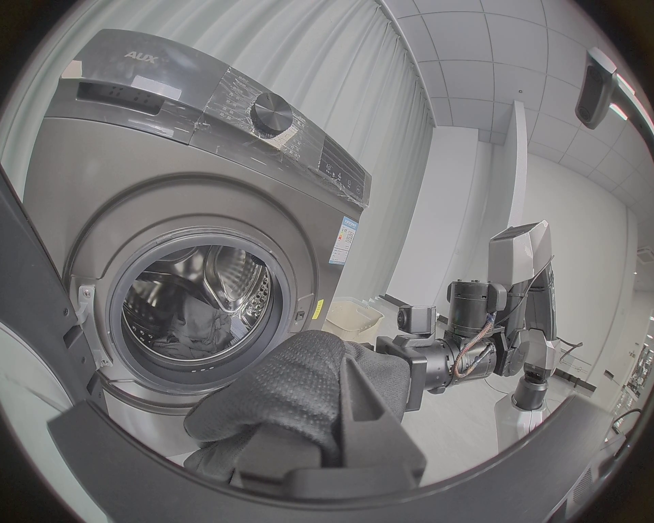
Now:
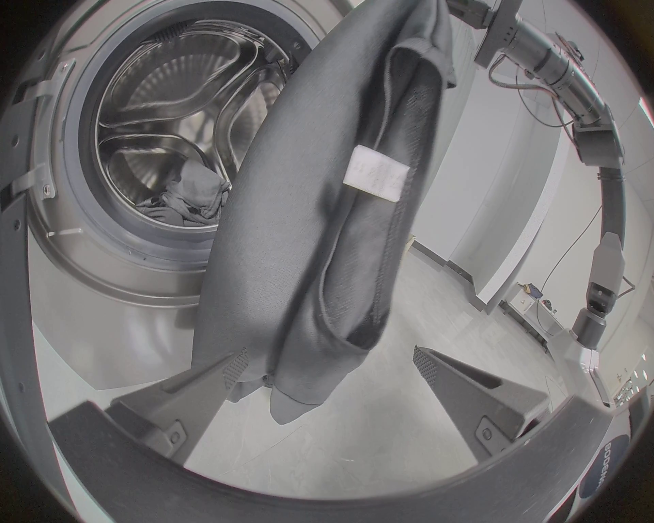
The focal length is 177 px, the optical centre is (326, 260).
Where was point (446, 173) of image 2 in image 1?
[415, 231]
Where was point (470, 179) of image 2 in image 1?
[438, 233]
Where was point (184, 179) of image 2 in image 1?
[188, 321]
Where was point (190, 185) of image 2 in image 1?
[192, 324]
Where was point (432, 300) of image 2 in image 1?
hidden
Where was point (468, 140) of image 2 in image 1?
[432, 197]
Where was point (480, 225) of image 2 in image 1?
[455, 272]
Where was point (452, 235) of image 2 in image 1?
[430, 287]
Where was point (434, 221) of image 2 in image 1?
[410, 277]
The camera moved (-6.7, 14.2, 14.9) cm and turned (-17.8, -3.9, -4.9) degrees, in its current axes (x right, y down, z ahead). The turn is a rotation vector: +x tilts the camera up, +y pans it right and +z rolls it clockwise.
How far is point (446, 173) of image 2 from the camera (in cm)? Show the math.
Match in image 1: (415, 231)
Lens distortion: too large to triangulate
Estimated depth ≈ 184.3 cm
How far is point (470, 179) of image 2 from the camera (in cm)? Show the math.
Match in image 1: (438, 233)
Lens distortion: too large to triangulate
Estimated depth ≈ 169.1 cm
